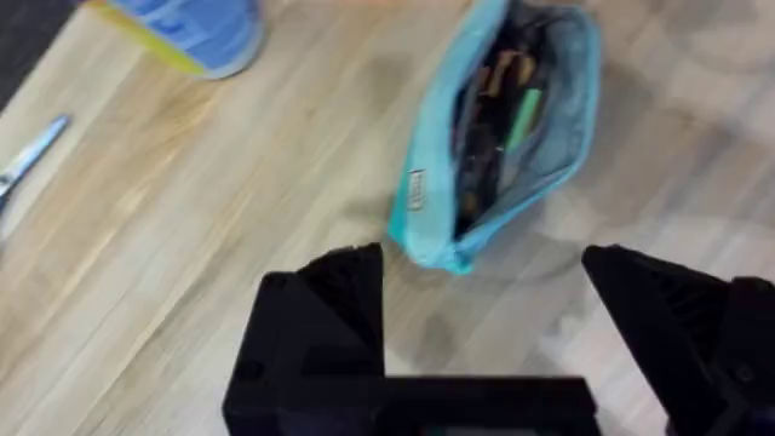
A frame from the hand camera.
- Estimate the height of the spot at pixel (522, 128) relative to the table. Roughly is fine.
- 3 cm
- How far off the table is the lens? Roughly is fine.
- 39 cm
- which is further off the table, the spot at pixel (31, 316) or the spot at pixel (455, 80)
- The spot at pixel (455, 80)
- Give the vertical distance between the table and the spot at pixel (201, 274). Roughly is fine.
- 0 cm
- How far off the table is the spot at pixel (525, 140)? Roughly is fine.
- 4 cm
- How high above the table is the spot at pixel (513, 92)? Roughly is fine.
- 3 cm
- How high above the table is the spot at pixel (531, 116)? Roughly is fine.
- 3 cm
